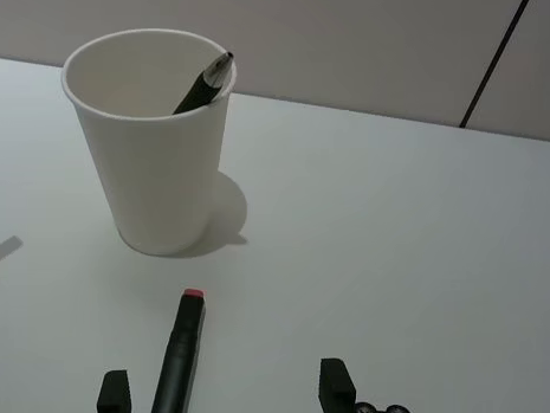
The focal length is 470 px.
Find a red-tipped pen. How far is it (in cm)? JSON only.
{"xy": [173, 385], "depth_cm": 23.2}
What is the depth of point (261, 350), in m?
0.260
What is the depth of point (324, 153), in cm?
36.9
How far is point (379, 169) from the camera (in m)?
0.359
